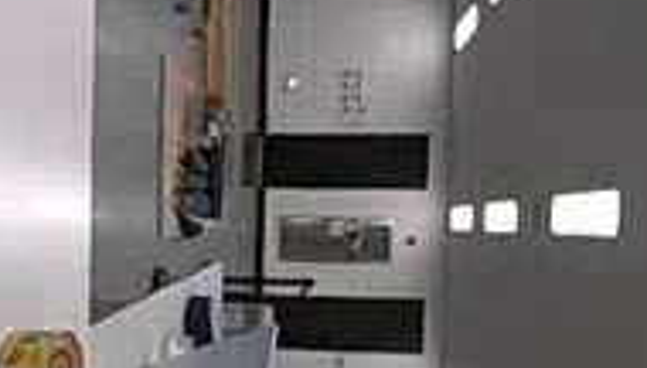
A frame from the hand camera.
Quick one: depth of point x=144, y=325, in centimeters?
113.7 centimeters.
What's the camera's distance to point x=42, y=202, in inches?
17.5 inches.
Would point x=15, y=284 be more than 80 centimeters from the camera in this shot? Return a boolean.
False
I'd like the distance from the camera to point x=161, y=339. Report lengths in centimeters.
125.7 centimeters.
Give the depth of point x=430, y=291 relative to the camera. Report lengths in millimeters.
7473 millimeters.
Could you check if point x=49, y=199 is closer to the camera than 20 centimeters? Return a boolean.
False
